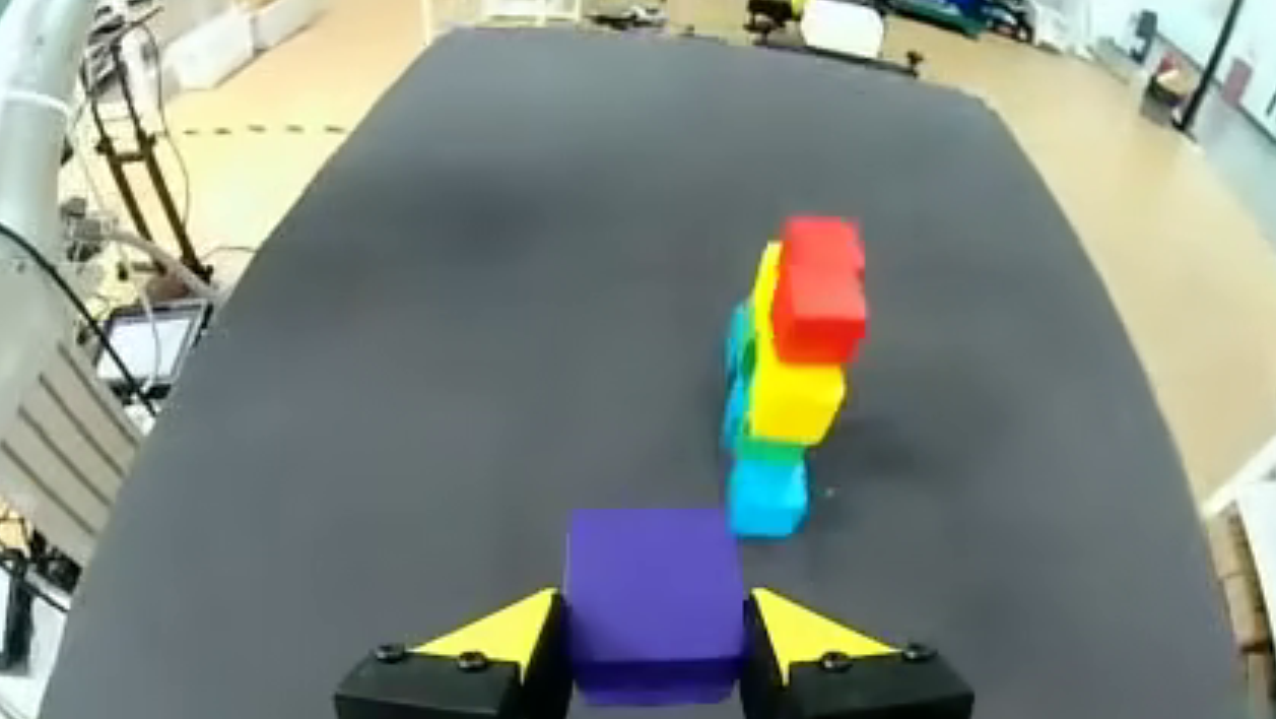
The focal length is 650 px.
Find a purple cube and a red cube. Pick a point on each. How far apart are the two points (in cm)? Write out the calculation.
Purple cube: pixel (653, 586), depth ≈ 9.8 cm
Red cube: pixel (817, 297), depth ≈ 23.9 cm
Gap in the image plane ≈ 8.3 cm
Depth gap = 23.9 - 9.8 = 14.1 cm
Distance = √(gap in the image plane² + depth gap²) = √(8.3² + 14.1²) = 16.4 cm
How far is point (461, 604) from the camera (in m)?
0.262
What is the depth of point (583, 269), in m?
0.411
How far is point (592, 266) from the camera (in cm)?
41.4
